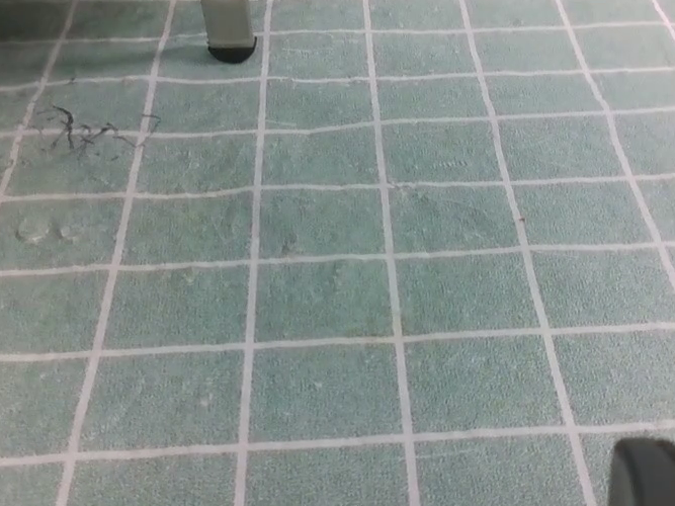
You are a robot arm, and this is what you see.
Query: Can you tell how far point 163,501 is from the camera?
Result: It's 27 centimetres away.
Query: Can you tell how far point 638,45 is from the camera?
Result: It's 45 centimetres away.
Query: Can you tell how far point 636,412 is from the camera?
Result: It's 28 centimetres away.
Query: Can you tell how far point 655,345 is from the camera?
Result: It's 30 centimetres away.
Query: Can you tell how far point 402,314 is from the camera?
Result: It's 32 centimetres away.
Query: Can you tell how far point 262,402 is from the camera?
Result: It's 29 centimetres away.
